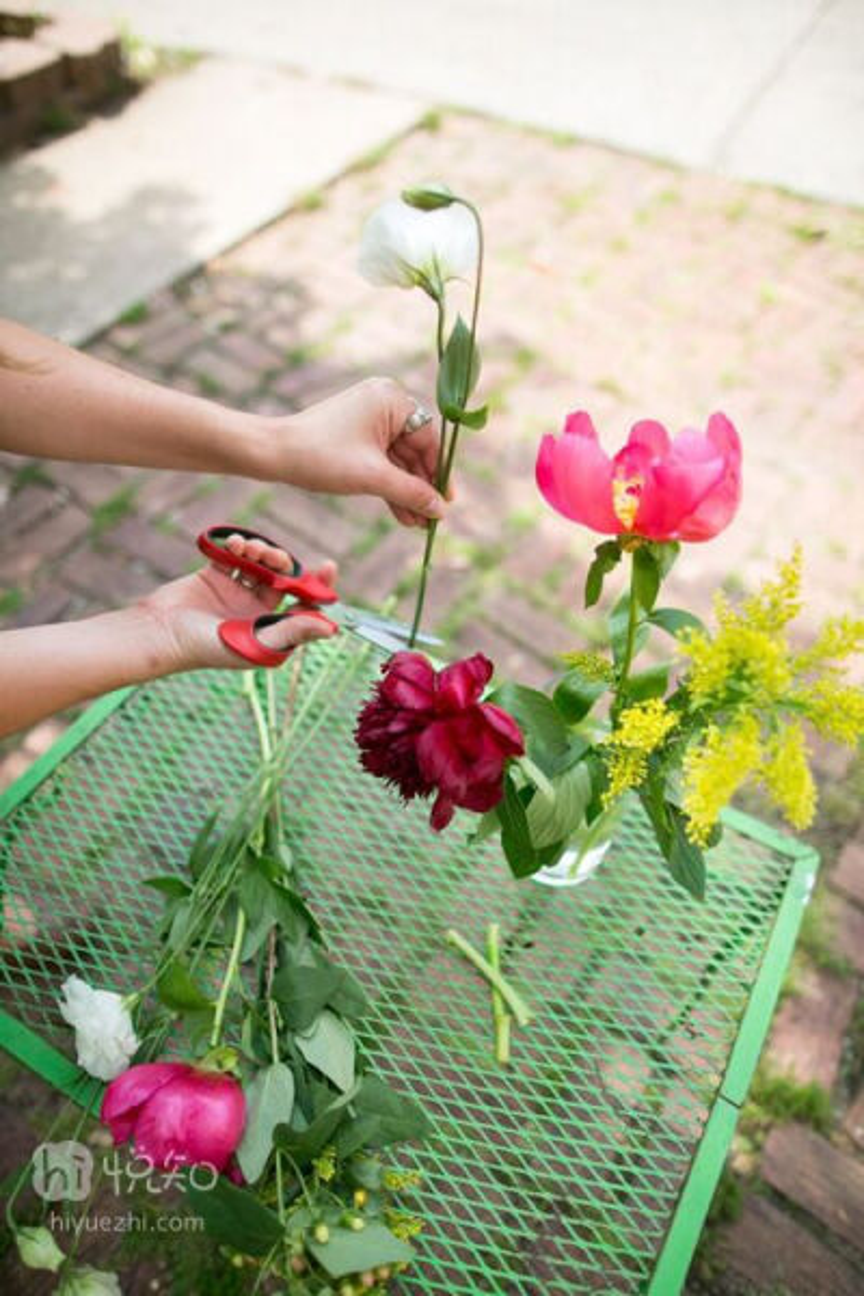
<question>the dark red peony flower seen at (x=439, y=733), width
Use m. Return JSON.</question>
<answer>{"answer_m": 0.089}</answer>
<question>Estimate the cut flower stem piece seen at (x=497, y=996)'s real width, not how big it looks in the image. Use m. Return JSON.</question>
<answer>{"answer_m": 0.006}</answer>
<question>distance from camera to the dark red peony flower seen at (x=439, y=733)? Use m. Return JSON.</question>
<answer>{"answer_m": 0.628}</answer>
